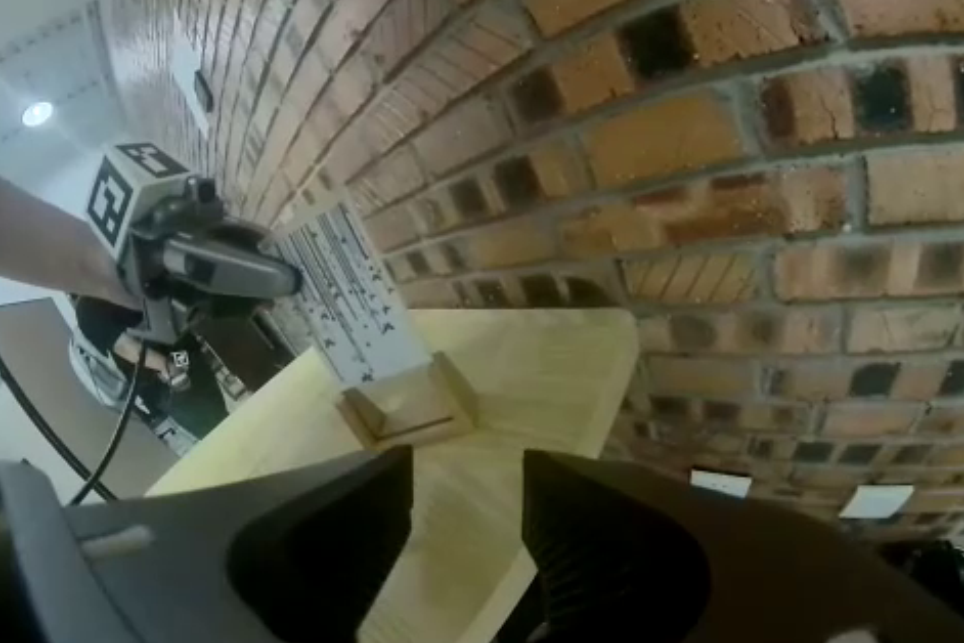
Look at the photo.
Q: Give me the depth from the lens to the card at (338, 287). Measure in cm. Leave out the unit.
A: 21.4
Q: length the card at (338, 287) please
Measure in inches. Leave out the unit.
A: 5.2
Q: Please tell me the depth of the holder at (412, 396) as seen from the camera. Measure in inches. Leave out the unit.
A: 9.9
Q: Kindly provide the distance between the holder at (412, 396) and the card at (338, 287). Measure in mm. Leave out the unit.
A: 109
